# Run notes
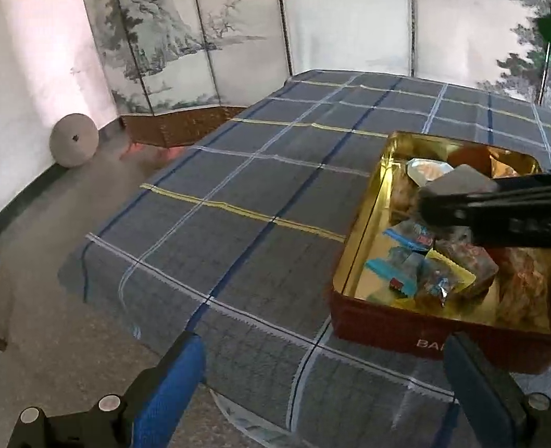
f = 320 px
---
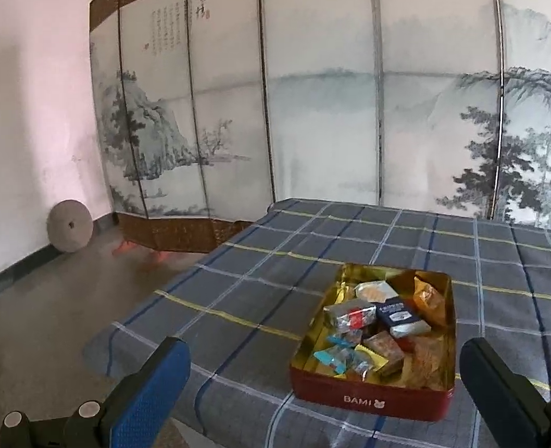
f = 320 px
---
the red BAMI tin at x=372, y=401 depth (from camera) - 275 millimetres
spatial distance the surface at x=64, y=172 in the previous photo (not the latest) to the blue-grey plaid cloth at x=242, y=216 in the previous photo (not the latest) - 2845 millimetres
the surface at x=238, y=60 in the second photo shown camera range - 1363 millimetres
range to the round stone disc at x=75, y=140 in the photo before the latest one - 2298 millimetres
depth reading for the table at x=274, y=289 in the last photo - 537 millimetres
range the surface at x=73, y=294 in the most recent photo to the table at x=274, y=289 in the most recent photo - 1940 millimetres
